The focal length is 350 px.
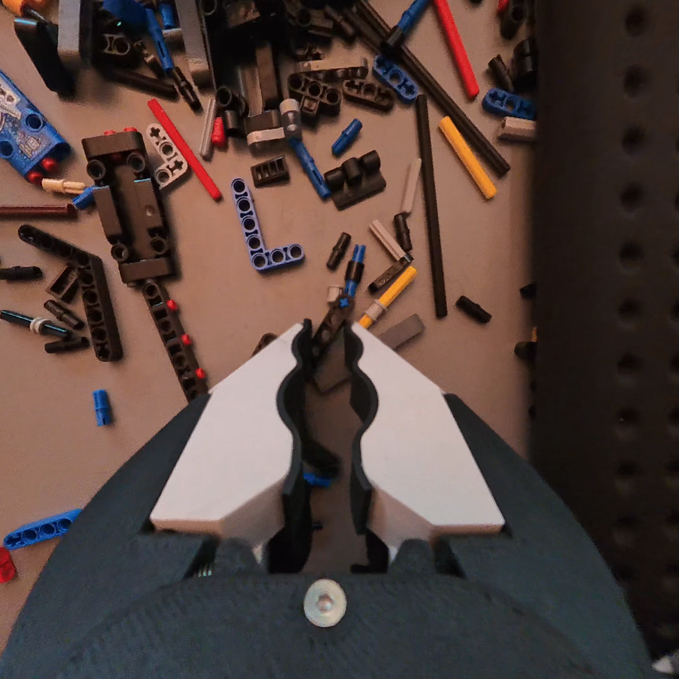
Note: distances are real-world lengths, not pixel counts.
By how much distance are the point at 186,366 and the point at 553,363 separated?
0.156 meters

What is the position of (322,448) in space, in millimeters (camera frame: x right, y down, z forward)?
(-8, 51, 155)

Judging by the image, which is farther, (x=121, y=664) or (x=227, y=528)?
(x=227, y=528)

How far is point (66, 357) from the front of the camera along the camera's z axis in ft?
0.491

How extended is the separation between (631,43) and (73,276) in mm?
241

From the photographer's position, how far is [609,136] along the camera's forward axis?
0.470ft

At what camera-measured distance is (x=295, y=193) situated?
158 mm

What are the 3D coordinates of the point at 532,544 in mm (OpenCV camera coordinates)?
(33, 36, 59)

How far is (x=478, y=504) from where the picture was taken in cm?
6.5

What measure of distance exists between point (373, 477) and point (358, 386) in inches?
1.44

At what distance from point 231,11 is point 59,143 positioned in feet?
0.283

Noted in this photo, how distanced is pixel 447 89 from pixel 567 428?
15.5 cm

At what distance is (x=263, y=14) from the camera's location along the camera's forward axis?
13.9 centimetres

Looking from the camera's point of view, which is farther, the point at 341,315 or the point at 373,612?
the point at 341,315

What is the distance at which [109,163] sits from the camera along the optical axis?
0.470ft

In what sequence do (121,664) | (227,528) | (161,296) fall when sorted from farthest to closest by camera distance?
(161,296) → (227,528) → (121,664)

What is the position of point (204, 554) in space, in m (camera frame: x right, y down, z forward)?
(-0.024, 0.038, 0.057)

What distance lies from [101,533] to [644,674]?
84 mm

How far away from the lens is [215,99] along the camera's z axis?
0.498ft

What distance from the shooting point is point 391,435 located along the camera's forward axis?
81mm

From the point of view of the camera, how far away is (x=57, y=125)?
5.94 inches

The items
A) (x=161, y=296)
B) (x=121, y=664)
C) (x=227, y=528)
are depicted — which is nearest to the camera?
(x=121, y=664)
